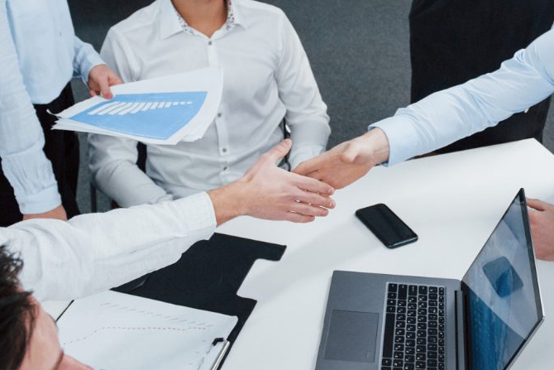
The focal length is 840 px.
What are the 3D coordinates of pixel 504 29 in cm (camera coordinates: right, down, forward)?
(71, -49, 254)

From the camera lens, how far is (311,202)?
1813 mm

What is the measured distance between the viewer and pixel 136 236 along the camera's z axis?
1.57 metres

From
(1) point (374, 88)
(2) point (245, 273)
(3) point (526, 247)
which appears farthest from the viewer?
(1) point (374, 88)

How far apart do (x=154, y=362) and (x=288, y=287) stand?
12.1 inches

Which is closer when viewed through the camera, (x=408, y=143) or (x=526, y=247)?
(x=526, y=247)

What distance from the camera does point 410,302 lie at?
5.46ft

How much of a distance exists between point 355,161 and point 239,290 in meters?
0.46

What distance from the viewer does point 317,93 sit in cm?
248

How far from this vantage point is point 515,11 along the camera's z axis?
2.50 m

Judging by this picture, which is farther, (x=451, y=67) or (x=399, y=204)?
(x=451, y=67)

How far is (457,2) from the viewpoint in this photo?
8.49 feet

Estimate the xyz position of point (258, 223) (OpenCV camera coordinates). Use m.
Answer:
(-0.04, 0.08, 1.90)

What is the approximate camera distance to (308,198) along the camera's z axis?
180 centimetres

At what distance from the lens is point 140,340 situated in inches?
63.3

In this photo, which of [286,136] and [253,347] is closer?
[253,347]

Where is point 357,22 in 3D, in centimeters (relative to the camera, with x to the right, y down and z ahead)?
(49, -98, 500)

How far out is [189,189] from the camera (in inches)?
92.7

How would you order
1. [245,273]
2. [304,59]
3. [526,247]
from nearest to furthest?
[526,247], [245,273], [304,59]

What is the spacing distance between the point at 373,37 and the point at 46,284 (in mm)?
3571

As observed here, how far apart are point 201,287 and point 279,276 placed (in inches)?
6.3

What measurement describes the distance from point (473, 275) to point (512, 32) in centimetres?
117

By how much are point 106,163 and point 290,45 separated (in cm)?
60
